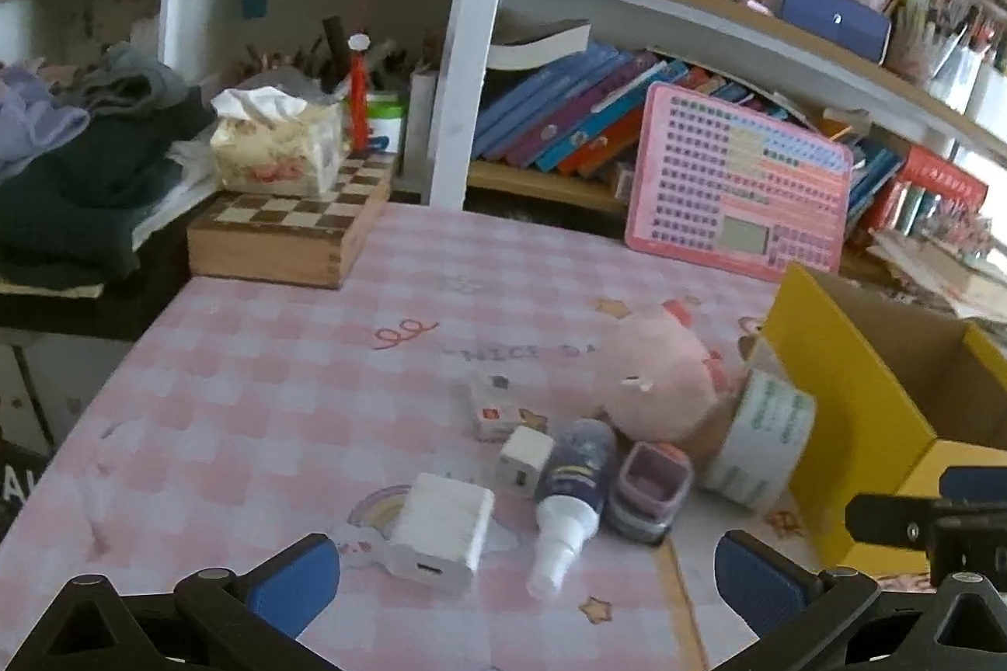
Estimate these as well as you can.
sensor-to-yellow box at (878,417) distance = 12 in
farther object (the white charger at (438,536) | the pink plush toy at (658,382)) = the pink plush toy
